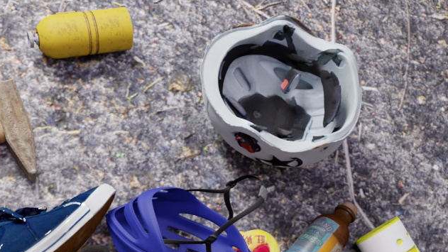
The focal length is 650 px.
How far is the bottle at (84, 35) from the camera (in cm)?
106.7
